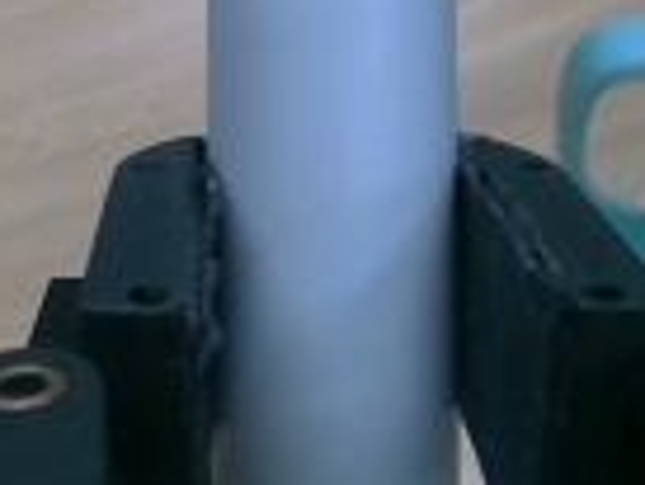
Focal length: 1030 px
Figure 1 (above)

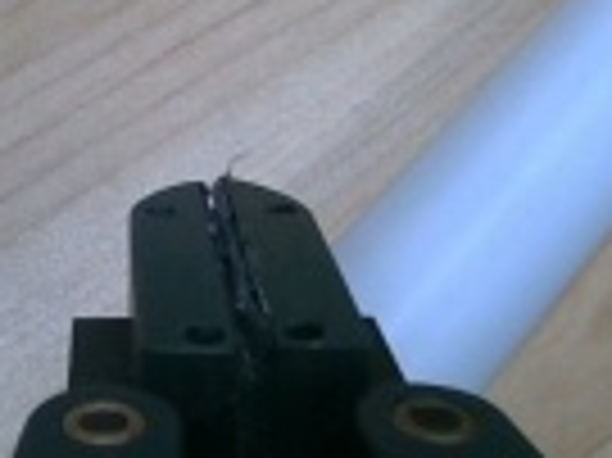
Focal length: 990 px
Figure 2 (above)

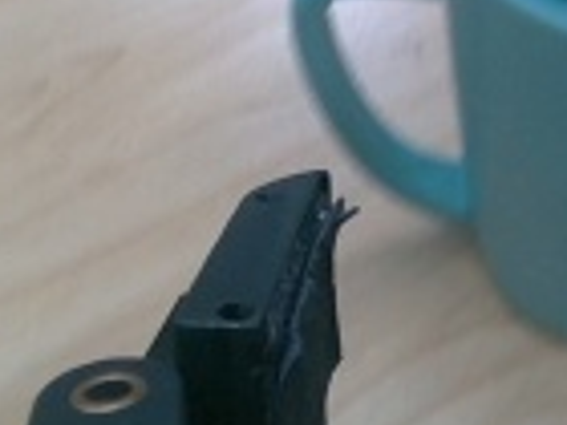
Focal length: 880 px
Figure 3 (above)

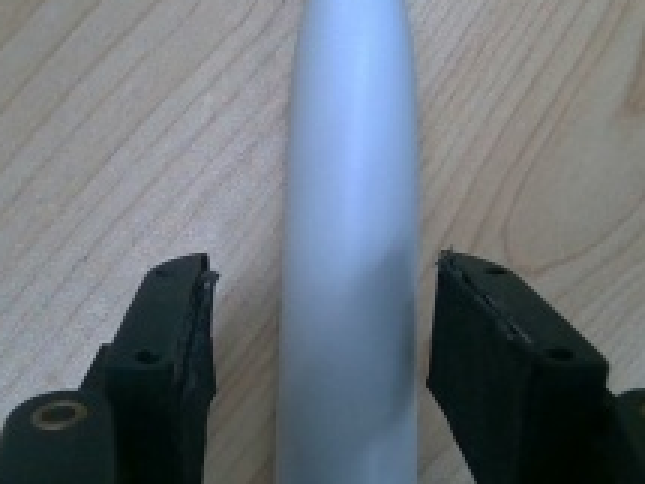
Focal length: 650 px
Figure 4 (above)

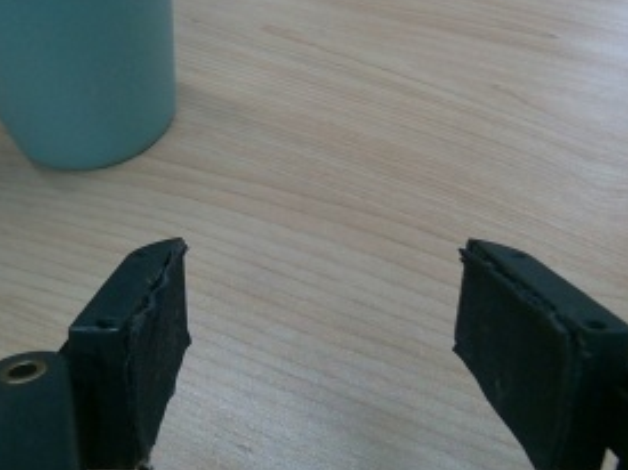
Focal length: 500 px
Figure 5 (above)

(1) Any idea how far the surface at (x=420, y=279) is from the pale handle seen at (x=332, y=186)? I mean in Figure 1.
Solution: 0.5 in
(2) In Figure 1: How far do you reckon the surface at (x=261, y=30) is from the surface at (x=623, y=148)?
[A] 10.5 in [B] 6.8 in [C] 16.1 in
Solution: A
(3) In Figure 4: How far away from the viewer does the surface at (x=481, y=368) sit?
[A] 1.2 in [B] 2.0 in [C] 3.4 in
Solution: C
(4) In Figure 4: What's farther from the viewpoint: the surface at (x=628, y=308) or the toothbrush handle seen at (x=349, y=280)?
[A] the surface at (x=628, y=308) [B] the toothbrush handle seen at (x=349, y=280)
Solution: A
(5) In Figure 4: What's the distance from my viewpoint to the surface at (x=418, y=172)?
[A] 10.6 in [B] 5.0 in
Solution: B
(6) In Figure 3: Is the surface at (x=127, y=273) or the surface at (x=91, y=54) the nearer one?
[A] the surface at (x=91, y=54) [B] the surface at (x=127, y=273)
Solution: B
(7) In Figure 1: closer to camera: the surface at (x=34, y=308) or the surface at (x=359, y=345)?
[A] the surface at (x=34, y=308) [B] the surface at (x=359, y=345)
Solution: B
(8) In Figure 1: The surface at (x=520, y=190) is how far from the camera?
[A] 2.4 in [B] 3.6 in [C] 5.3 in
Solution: B
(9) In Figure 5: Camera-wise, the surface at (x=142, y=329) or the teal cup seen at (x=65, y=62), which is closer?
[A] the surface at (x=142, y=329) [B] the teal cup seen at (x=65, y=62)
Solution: A
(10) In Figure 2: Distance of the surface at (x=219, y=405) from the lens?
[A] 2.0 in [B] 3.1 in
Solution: B
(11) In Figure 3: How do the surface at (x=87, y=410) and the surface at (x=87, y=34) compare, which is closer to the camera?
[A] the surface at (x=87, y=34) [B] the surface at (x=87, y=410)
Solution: B
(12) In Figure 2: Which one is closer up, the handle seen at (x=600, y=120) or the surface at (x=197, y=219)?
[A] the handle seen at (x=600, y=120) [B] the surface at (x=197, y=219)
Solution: B
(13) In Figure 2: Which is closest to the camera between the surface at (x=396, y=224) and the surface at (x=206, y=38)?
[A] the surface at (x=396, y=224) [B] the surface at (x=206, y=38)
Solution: A
